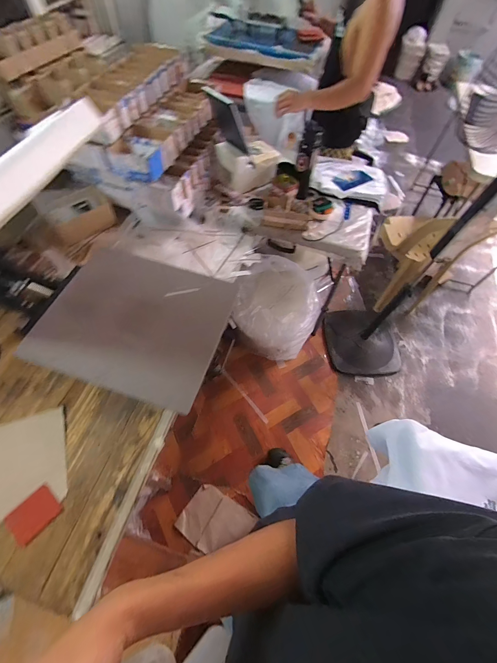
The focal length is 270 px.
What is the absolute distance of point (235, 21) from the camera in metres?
1.409

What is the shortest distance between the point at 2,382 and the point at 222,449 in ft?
3.048

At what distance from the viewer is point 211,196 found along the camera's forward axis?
1100 mm

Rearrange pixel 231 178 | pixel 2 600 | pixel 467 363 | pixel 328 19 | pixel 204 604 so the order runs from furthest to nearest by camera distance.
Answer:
pixel 467 363, pixel 328 19, pixel 231 178, pixel 2 600, pixel 204 604

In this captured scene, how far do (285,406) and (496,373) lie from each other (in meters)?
1.260

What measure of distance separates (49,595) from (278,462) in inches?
34.66

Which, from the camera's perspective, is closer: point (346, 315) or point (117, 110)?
point (117, 110)

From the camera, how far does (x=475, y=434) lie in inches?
55.09

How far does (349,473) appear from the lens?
1321 mm

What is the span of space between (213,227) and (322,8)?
1249 mm

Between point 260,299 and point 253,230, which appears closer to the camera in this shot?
point 253,230

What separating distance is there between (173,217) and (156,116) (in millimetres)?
338

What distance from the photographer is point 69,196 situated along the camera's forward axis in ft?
3.341

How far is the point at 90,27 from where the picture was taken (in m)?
1.226

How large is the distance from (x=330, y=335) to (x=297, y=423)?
551mm

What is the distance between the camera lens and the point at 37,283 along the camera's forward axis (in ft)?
2.706

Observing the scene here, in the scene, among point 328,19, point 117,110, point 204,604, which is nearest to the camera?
point 204,604

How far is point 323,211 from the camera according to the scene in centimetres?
108.9

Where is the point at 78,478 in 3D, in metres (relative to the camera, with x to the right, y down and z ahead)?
(-0.408, 0.352, 0.653)

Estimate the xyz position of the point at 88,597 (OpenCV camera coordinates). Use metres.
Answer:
(-0.323, 0.537, 0.551)

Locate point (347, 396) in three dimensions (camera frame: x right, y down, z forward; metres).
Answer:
(0.549, 0.359, 1.516)

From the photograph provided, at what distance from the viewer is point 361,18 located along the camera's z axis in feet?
3.475

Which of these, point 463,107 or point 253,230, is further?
point 463,107
